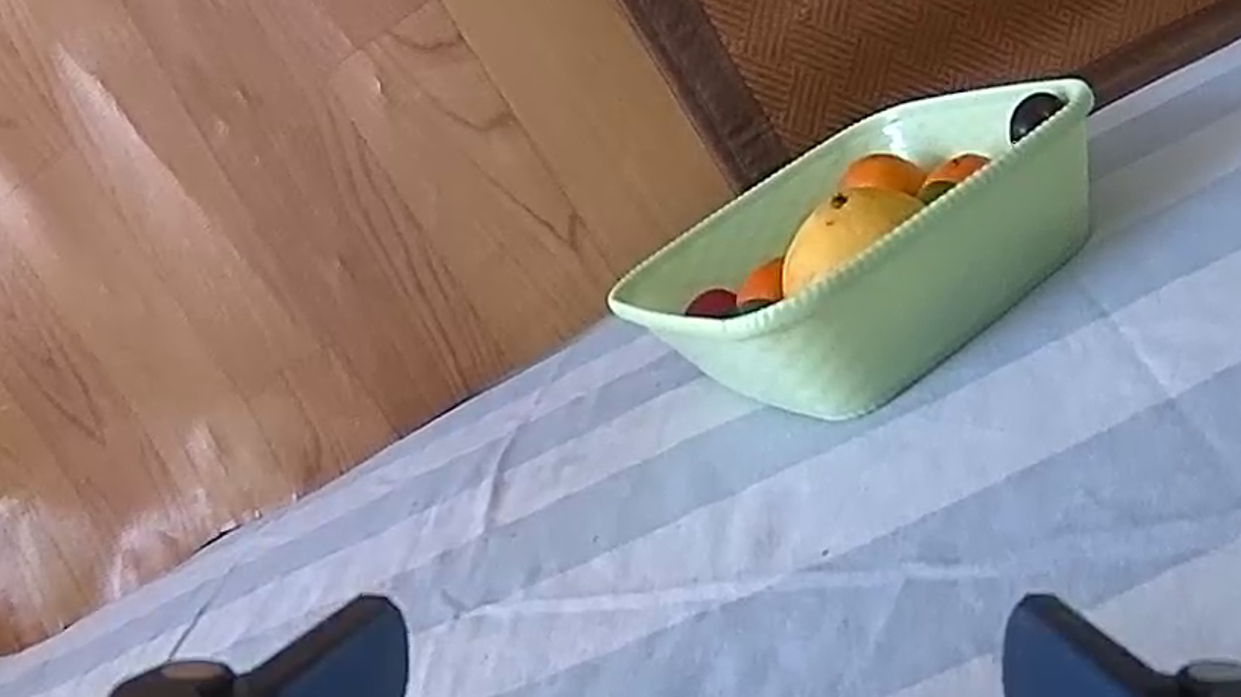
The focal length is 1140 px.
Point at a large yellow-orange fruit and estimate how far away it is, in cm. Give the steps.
Pixel: (856, 217)
Edges: (784, 266), (895, 190)
Apparent span = sqrt((895 - 784)**2 + (266 - 190)**2) = 135 px
Actual span ~ 4.7 cm
Depth = focal length * actual span / apparent span = 1140 * 4.7 / 135 = 39.7 cm
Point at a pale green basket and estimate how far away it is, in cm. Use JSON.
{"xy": [873, 326], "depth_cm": 36.6}
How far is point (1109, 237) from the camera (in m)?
0.40
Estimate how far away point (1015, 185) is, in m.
0.38
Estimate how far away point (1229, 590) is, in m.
0.23
